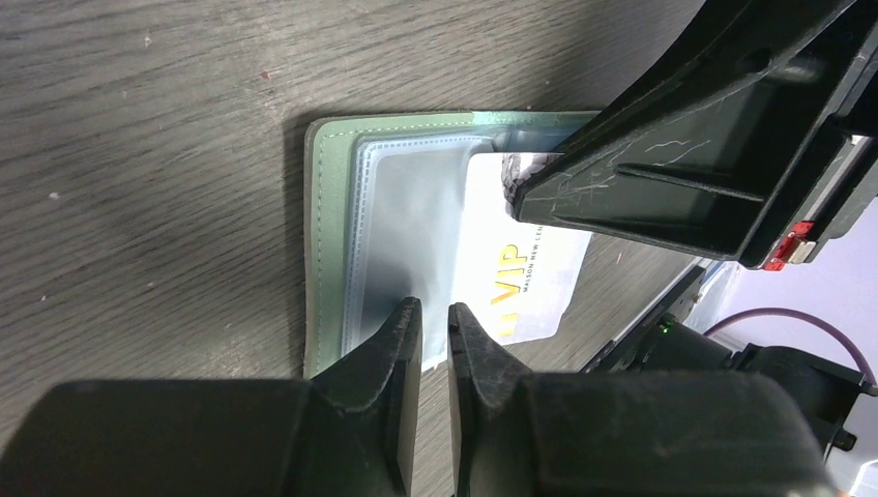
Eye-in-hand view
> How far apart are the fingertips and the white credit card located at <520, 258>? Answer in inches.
around 1.8 in
